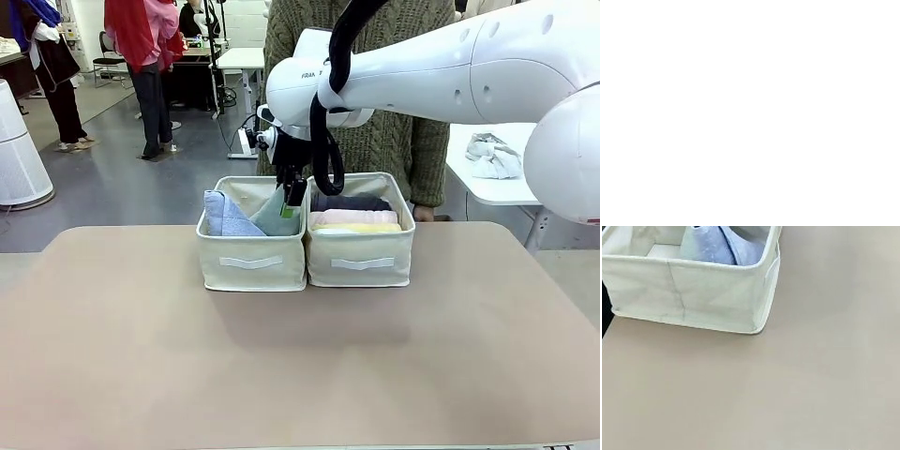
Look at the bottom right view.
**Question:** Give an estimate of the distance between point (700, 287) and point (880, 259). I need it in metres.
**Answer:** ~0.406 m

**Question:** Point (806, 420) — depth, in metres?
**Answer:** ~0.534 m

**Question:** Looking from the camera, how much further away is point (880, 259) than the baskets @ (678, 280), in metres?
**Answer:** ~0.201 m

